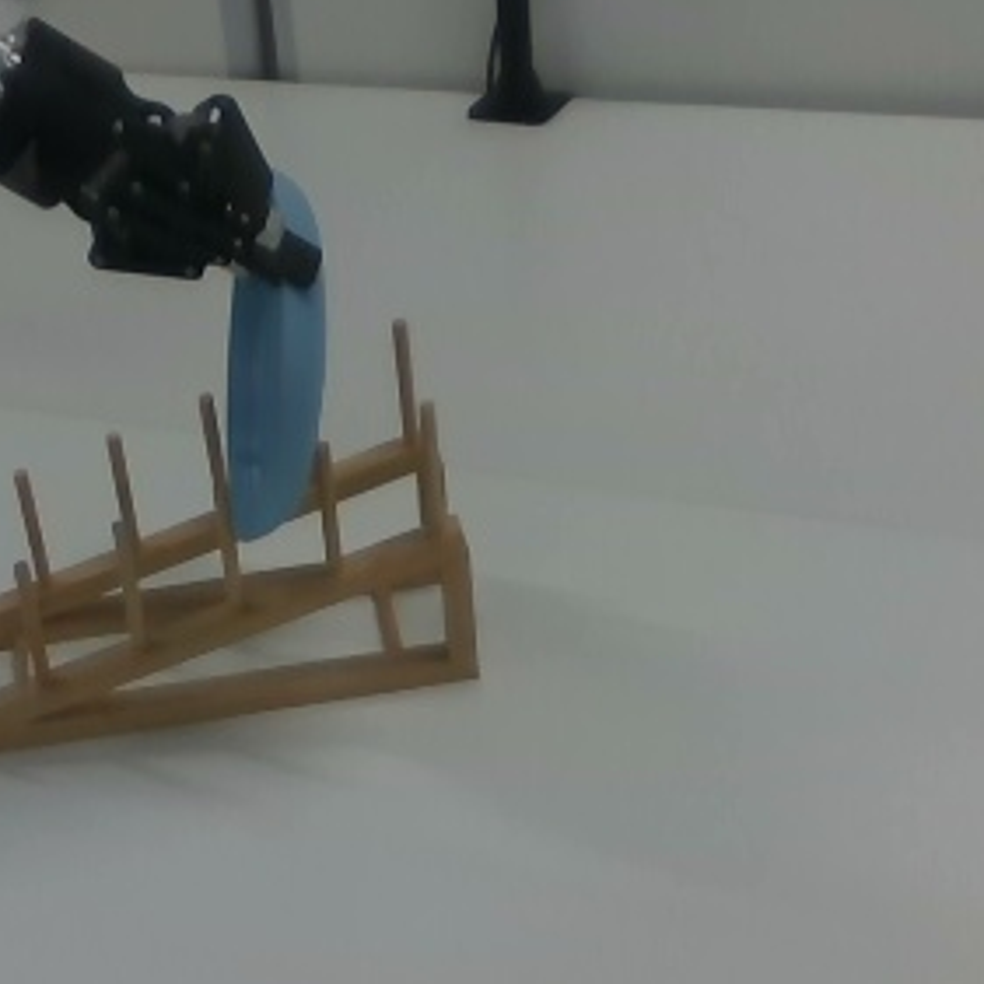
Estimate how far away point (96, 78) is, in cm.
96.3
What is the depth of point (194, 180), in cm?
98.9
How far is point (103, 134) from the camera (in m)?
0.961
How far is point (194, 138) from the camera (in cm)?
97.0
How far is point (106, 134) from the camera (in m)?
0.971
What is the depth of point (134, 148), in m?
0.976
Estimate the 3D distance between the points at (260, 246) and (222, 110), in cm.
7.9
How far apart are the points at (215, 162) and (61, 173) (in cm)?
7.0
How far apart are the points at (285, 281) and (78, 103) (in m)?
0.141
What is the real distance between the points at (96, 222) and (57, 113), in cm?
9.4
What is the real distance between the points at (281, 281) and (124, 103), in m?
0.123
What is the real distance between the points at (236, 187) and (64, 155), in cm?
8.1
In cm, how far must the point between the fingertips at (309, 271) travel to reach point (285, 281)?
1.5
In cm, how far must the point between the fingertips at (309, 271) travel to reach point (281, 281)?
1.6
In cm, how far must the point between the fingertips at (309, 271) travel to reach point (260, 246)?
3.4
